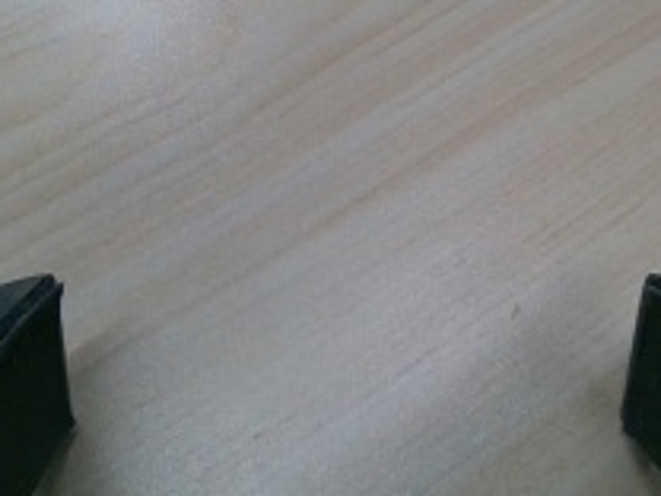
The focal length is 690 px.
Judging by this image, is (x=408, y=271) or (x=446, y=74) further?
(x=446, y=74)

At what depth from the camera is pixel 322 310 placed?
11.4 centimetres

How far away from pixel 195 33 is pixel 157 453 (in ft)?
0.278

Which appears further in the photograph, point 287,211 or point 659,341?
point 287,211

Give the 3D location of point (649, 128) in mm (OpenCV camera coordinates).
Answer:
(60, -23, 136)

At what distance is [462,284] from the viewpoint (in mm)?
118

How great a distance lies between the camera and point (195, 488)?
9.9cm

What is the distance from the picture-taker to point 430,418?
10.7 centimetres

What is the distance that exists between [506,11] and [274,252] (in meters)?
0.076

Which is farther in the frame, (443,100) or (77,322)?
(443,100)

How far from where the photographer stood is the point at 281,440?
10.3 centimetres

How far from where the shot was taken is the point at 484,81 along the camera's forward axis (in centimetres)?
14.0

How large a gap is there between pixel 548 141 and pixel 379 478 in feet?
0.233

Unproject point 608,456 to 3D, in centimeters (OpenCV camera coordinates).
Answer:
(4.2, 3.2, 10.7)

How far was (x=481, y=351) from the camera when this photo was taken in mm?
113

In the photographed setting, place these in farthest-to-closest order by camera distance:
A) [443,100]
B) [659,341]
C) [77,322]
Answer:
[443,100], [77,322], [659,341]

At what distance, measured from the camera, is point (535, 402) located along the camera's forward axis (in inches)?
4.34

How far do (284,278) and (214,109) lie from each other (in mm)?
38

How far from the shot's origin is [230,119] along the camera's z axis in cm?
13.1

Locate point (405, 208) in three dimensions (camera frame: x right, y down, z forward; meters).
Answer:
(0.013, -0.007, 0.124)

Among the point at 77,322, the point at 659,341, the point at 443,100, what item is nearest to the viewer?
the point at 659,341

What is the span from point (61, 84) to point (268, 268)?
0.057 meters

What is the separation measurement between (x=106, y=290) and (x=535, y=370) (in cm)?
7.1
